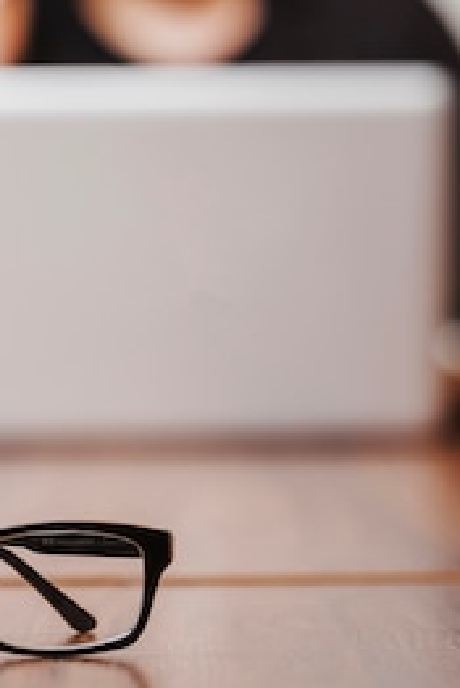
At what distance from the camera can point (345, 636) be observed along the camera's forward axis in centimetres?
80

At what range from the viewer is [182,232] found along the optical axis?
1.69 metres

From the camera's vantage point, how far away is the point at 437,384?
5.65 feet

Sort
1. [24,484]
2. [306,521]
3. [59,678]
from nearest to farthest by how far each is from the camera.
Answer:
[59,678]
[306,521]
[24,484]

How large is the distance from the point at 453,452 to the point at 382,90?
316 mm

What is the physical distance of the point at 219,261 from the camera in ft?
5.54

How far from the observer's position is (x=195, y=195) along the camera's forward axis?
5.54 feet

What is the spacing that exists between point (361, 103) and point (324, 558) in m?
0.72

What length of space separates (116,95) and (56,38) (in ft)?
5.42

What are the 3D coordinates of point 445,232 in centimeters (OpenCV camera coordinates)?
(19, -10, 172)

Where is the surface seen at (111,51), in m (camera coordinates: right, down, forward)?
(-0.20, -0.50, 3.33)

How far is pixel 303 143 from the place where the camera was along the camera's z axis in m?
1.68

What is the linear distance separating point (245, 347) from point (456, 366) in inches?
25.3

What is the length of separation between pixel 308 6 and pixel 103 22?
36 cm

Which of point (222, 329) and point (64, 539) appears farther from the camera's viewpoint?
point (222, 329)

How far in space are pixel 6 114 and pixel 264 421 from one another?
34cm

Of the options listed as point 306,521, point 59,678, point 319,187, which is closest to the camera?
point 59,678

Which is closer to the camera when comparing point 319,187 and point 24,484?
point 24,484

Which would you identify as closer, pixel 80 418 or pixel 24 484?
pixel 24 484

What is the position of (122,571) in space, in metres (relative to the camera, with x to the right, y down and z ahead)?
(-0.05, 0.11, 0.98)

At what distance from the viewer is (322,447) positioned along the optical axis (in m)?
1.66

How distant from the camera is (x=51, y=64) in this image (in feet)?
10.7

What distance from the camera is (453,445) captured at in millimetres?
1754
